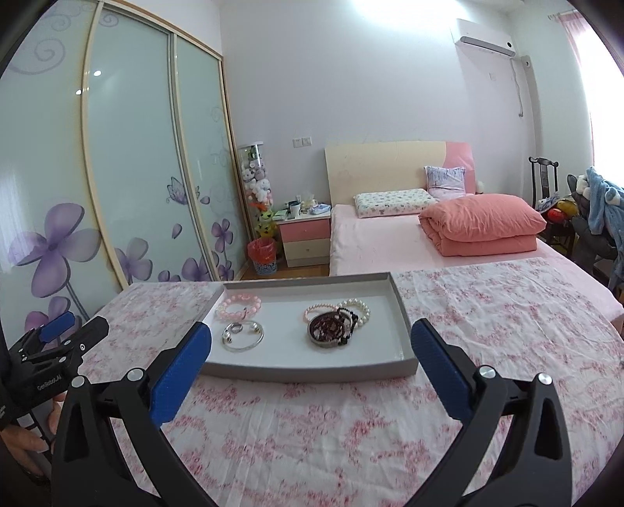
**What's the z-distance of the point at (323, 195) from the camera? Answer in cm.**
Close to 228.9 cm.

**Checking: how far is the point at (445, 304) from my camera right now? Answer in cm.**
Somewhere near 35.3 cm.

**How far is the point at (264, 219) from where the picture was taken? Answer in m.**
It's about 2.197 m away.

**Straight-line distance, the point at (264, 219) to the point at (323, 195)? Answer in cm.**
61.6 cm

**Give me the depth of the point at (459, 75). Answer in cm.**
It's about 159.6 cm away.

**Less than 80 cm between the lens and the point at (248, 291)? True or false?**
True

